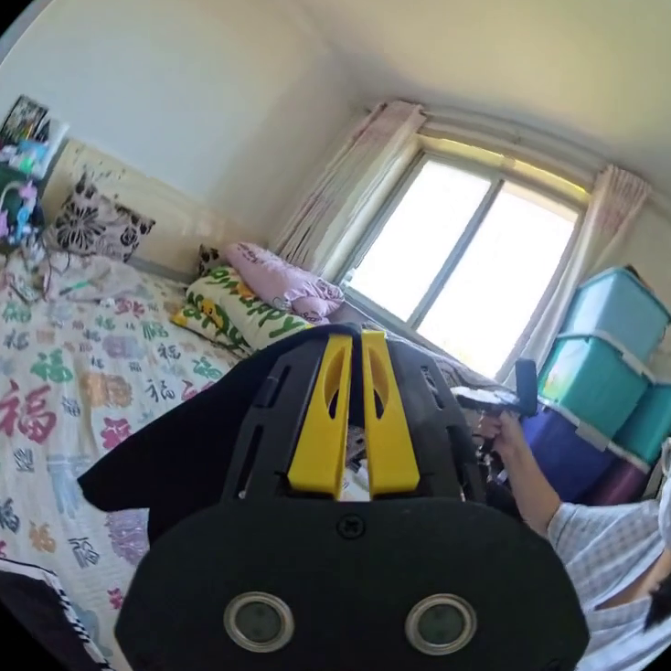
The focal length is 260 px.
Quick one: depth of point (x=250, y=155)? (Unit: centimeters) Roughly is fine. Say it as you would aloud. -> One hundred eighty-two centimetres
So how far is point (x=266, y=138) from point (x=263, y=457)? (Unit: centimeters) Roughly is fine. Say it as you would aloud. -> Two hundred fifty-two centimetres
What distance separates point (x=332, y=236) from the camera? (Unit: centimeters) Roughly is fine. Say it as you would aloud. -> Two hundred one centimetres
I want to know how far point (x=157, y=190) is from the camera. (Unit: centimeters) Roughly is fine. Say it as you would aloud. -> One hundred forty-five centimetres
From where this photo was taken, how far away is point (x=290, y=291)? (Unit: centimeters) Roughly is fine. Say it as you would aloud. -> One hundred fifty-one centimetres
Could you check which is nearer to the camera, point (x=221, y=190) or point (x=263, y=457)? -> Point (x=263, y=457)
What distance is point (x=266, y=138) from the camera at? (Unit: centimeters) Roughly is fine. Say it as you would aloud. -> One hundred eighty centimetres
